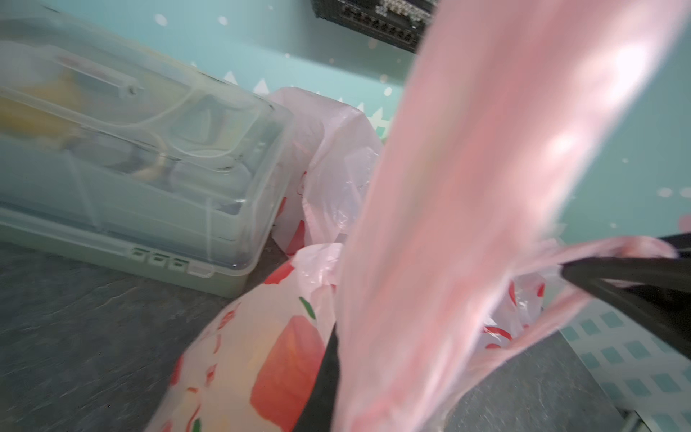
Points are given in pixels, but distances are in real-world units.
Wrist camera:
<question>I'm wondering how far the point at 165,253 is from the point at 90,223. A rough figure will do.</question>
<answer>7 cm</answer>
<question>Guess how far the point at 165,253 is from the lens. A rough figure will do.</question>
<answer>26 cm</answer>
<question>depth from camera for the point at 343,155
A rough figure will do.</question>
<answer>35 cm</answer>
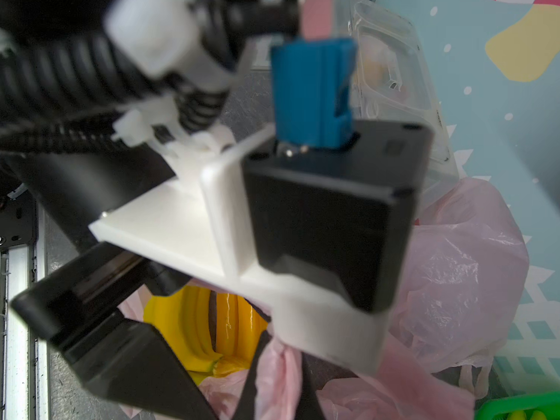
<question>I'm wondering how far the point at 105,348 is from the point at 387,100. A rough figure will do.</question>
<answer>45 cm</answer>
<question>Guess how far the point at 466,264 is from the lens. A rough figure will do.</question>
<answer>32 cm</answer>
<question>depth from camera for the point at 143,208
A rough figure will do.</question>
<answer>9 cm</answer>
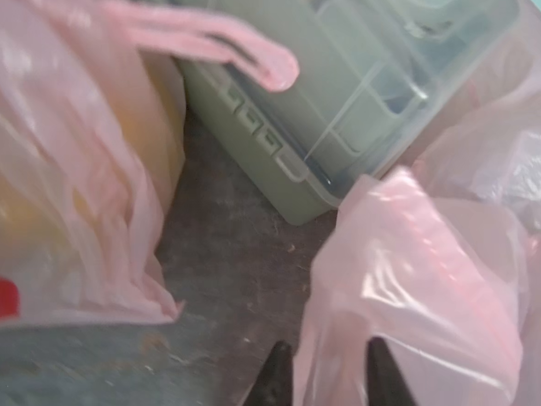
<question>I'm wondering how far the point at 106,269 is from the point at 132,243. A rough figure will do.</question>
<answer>2 cm</answer>
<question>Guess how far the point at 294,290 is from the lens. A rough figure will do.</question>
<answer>31 cm</answer>
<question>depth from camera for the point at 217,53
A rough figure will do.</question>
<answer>19 cm</answer>
